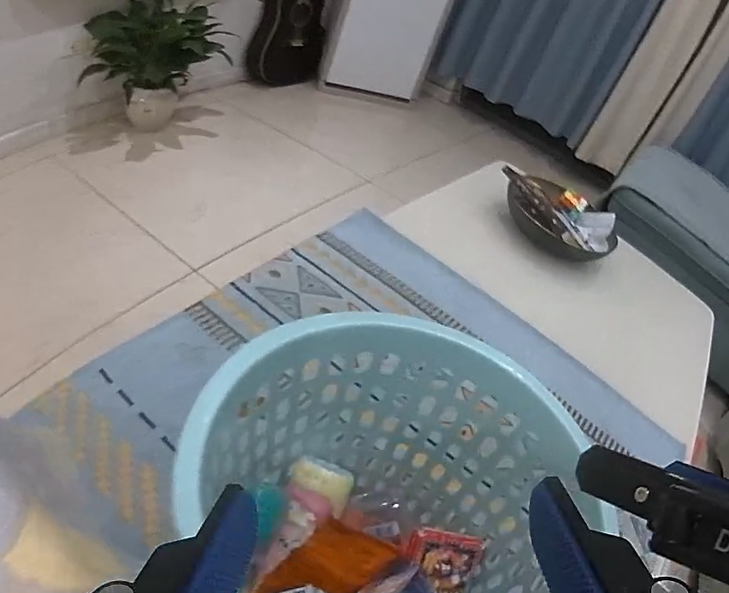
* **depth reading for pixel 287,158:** 1.79 meters
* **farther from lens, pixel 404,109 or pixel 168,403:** pixel 404,109
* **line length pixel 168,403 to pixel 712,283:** 1.47 meters
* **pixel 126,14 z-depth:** 1.49 meters
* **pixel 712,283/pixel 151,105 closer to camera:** pixel 712,283
